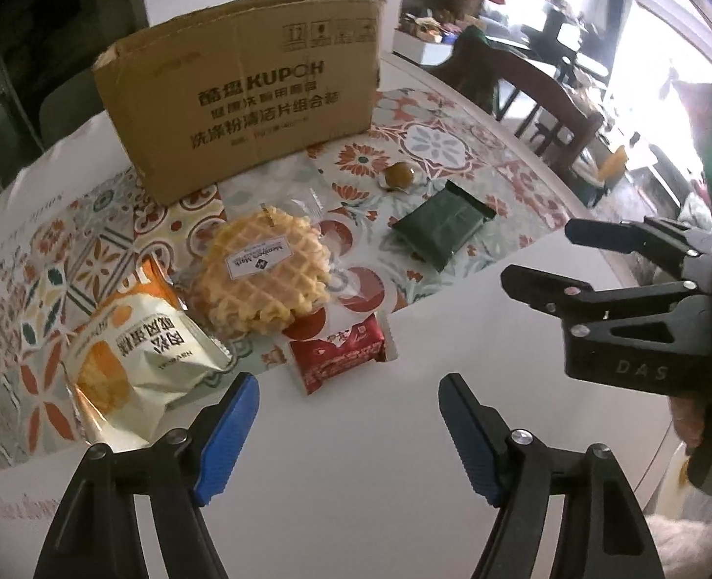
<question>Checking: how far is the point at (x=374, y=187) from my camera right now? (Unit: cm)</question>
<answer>Its depth is about 25.2 centimeters.</answer>
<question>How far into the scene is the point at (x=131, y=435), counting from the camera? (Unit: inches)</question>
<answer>It's roughly 5.0 inches from the lens.</answer>
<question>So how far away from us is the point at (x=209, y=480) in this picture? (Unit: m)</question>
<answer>It's about 0.061 meters away.</answer>
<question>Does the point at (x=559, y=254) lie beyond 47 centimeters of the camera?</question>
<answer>no</answer>
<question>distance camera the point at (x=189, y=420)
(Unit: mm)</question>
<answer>Maybe 153 millimeters.</answer>
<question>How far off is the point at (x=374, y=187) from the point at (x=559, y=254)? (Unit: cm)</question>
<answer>18.7 centimeters</answer>
